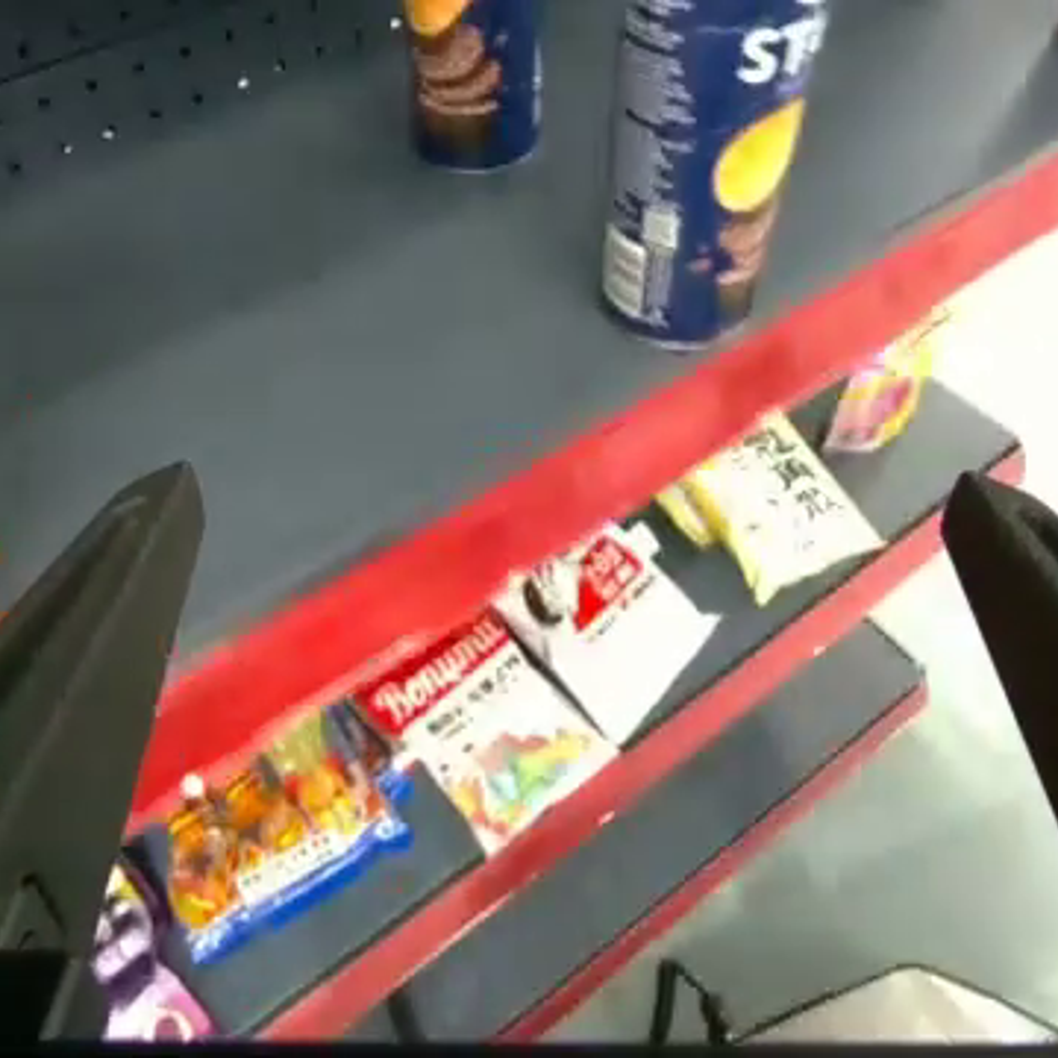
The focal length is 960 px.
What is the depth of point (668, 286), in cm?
37.1
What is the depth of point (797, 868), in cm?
112.8
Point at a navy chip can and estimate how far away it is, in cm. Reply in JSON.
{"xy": [715, 57], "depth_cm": 29.9}
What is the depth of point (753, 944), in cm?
107.7
